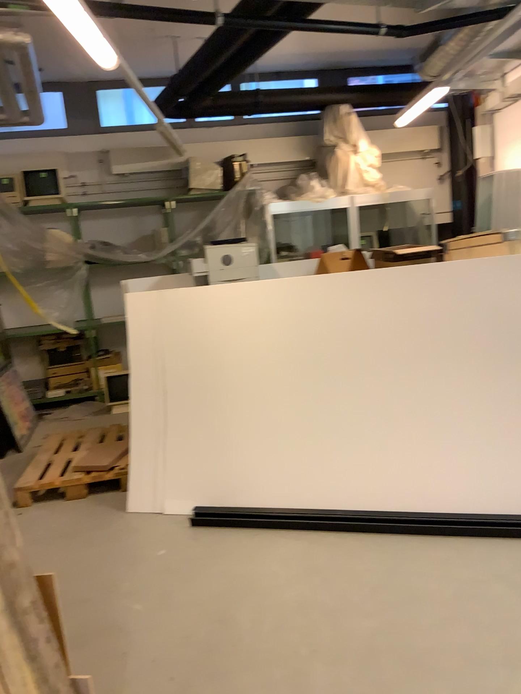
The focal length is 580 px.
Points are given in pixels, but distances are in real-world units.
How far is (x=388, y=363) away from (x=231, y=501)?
49.4 inches

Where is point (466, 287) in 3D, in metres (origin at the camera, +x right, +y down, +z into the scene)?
(1.10, -0.27, 3.04)

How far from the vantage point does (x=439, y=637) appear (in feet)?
7.29

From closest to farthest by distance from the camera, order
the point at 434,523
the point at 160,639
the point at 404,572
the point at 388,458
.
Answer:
the point at 160,639 < the point at 404,572 < the point at 434,523 < the point at 388,458

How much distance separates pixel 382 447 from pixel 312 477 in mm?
445

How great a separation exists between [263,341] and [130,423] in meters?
1.00

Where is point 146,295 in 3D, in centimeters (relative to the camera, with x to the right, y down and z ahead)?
(-72, -28, 368)

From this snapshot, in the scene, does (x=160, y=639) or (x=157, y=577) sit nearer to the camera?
(x=160, y=639)

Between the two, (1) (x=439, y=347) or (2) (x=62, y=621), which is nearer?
(2) (x=62, y=621)

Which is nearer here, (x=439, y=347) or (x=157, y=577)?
(x=157, y=577)

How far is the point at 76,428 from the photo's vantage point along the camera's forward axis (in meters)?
4.97

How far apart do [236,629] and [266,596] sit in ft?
0.81

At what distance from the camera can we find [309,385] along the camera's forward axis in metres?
3.38

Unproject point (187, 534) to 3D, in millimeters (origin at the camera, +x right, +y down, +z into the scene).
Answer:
(-403, 1091, 3227)

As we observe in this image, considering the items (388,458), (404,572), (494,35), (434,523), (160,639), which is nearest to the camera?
(160,639)

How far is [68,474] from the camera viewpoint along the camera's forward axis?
3947 millimetres

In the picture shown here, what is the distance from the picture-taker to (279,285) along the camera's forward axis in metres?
3.42

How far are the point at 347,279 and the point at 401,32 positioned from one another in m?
2.08

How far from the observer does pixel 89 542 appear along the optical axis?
322 centimetres

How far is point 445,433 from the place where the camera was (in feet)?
10.3

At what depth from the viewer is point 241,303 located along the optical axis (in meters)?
3.49

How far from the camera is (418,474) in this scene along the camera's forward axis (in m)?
3.17

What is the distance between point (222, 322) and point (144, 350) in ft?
1.83
